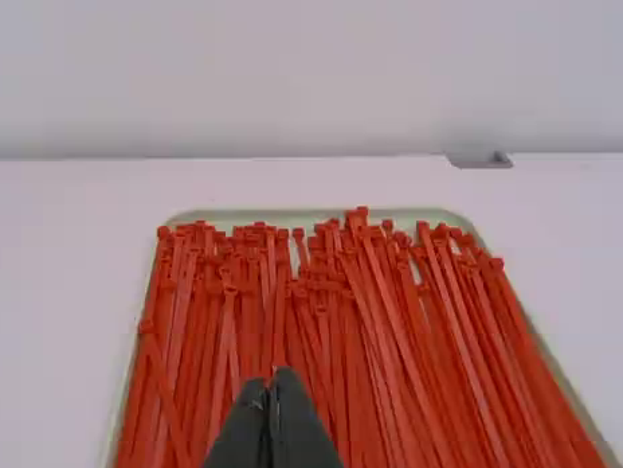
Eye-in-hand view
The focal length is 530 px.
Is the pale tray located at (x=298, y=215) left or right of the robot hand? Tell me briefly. Right, I think.
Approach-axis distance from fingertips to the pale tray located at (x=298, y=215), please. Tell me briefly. 343 mm in the pointing direction.
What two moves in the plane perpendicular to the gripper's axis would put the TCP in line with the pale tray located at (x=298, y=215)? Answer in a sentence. Move the gripper 25 mm to the right and 136 mm down.
